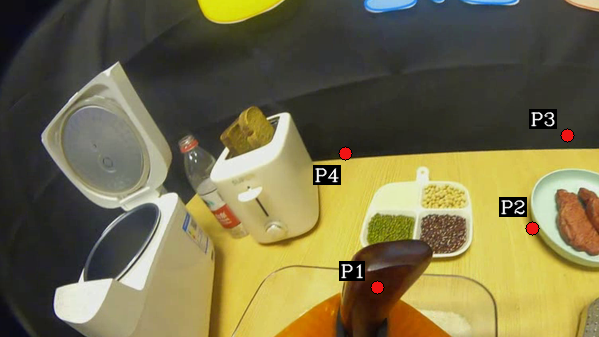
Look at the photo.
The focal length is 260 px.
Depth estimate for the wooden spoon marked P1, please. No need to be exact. About 7 cm
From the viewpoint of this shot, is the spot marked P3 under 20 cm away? No
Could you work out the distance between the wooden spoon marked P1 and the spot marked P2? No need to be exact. About 32 cm
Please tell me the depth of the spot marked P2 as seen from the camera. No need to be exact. About 22 cm
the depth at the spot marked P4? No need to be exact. About 62 cm
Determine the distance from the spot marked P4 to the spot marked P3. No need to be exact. About 57 cm
